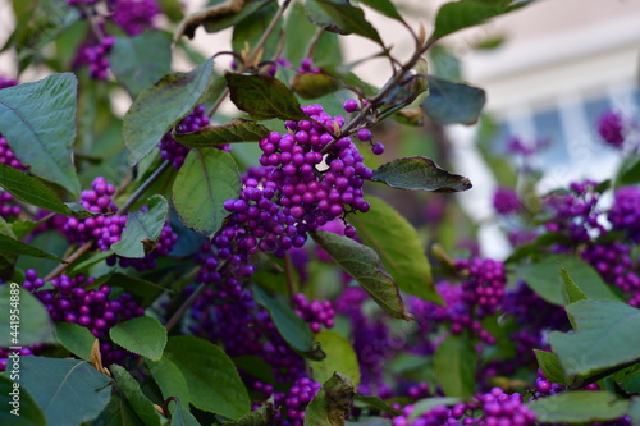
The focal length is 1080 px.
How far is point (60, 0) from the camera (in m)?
0.569
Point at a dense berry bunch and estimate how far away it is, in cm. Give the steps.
Location: (86, 307)
Edge pixels: (24, 274), (127, 353)
Apparent span = sqrt((127 - 24)^2 + (353 - 274)^2) = 130 px
Real span ≈ 4.8 cm
Distance from the camera = focal length * real span / apparent span = 1080 * 4.8 / 130 = 39.9 cm
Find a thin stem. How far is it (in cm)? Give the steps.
Location: (144, 188)
Edge pixels: (119, 214), (168, 161)
Apparent span = sqrt((168 - 119)^2 + (214 - 161)^2) = 72 px
Real span ≈ 2.8 cm
Distance from the camera = focal length * real span / apparent span = 1080 * 2.8 / 72 = 42.0 cm
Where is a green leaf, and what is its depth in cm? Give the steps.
Location: (549, 278)
Edge pixels: (515, 270), (617, 297)
Apparent span = sqrt((617 - 515)^2 + (297 - 270)^2) = 106 px
Real span ≈ 4.6 cm
Distance from the camera = focal length * real span / apparent span = 1080 * 4.6 / 106 = 46.9 cm
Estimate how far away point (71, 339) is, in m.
0.383
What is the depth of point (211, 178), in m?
0.400
